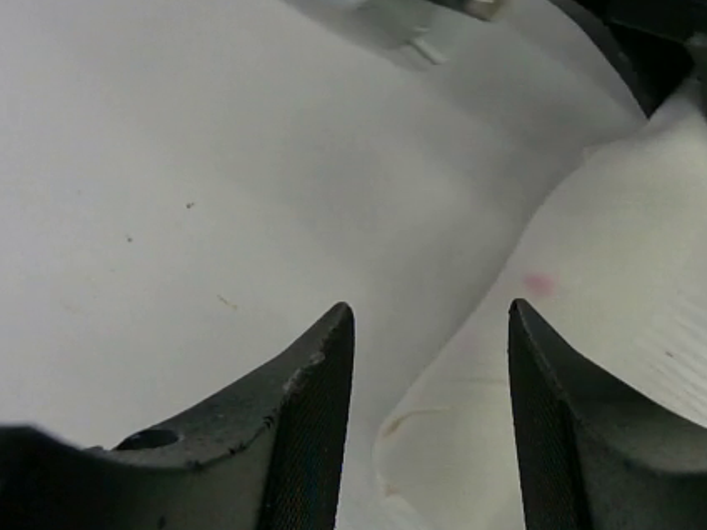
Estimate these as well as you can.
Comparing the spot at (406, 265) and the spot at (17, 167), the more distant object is the spot at (17, 167).
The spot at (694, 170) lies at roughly 20.0 centimetres from the camera.
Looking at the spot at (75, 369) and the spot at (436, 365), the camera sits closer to the spot at (436, 365).
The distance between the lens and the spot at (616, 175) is 20.7 centimetres.
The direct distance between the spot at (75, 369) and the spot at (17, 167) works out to 10.1 centimetres.
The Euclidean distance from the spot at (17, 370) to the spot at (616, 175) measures 24.5 centimetres.
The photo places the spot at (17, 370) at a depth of 28.3 centimetres.
